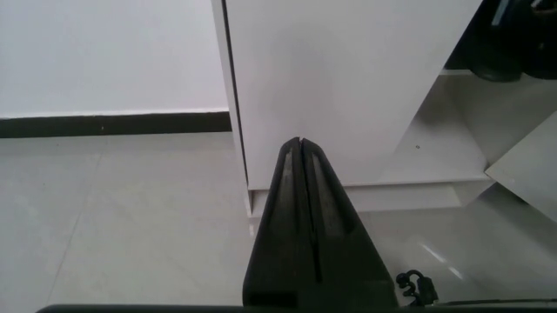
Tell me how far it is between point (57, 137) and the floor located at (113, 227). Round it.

36 cm

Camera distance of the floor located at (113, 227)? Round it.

67 cm

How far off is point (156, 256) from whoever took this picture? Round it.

64 cm

